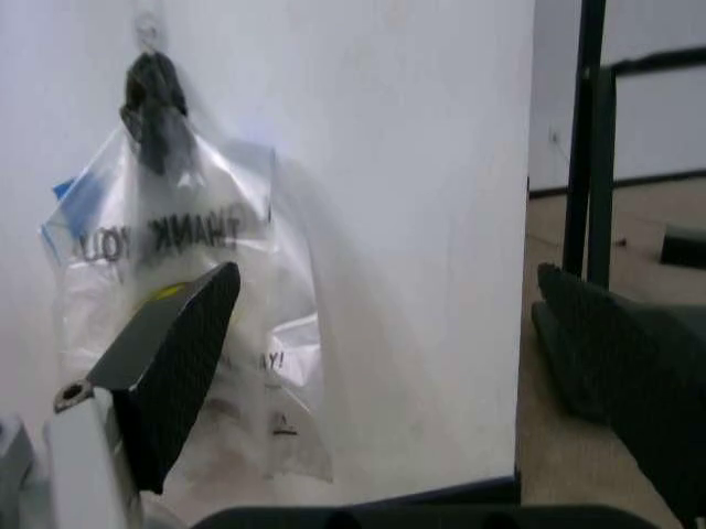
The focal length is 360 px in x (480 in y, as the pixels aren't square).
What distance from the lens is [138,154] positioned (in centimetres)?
44.1

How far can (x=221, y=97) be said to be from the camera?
470mm

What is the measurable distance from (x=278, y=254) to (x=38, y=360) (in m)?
0.400

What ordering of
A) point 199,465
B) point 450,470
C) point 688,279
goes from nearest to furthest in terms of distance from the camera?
point 199,465 → point 450,470 → point 688,279

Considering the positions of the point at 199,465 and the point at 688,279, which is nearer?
the point at 199,465

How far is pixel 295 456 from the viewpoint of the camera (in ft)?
1.470

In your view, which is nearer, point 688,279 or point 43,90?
point 43,90

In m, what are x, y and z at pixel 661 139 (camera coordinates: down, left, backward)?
(-0.571, -1.854, -2.086)

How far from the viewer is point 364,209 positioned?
518 millimetres

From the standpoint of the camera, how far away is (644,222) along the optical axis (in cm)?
186.3

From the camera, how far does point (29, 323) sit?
510mm

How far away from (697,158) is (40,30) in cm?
298.0

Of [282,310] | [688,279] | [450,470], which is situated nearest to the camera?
[282,310]

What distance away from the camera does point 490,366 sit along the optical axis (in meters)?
0.590

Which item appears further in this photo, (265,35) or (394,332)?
(394,332)

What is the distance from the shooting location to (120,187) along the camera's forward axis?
0.448 metres

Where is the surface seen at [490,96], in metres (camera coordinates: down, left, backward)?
(-0.181, -0.200, -0.500)

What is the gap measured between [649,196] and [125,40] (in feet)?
8.565

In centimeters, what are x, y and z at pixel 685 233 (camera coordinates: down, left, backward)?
(-11.1, -143.4, -149.8)

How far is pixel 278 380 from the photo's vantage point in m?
0.435

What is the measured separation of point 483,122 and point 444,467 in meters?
0.434

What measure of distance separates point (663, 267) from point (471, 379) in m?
1.438
